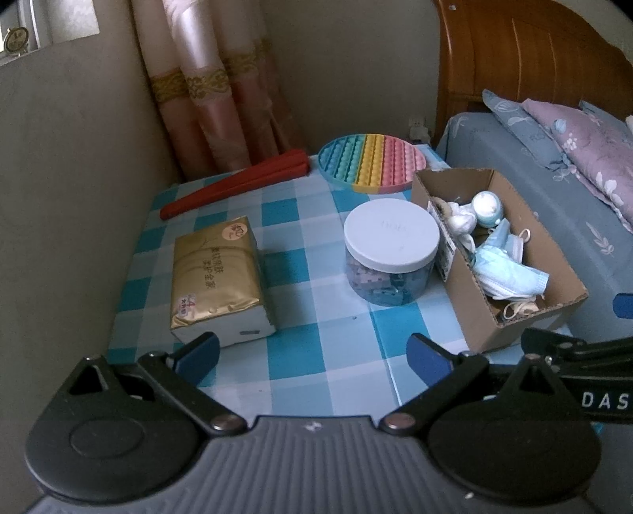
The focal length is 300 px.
<question>Camera-to-tissue pack located at [219, 278] range?</question>
<answer>27.2 centimetres.</answer>
<question>depth check: point [386, 140] beyond point [545, 139]? Return a boolean.</question>
<answer>False</answer>
<question>Pick the farther one: point [171, 63] or point [414, 44].</question>
<answer>Point [414, 44].</answer>
<question>Could you work out the distance between the tissue pack located at [219, 278] and point [224, 51]?</question>
<answer>49.0 centimetres.</answer>
<question>Please tell me the depth of point [124, 348] as seen from the camera.</question>
<answer>29.7 centimetres.</answer>
<question>Given 15 centimetres, is point [383, 304] nearer the camera than that? Return a boolean.</question>
<answer>False</answer>
<question>camera to point [224, 51] distance pls</question>
<answer>46.0 centimetres.</answer>
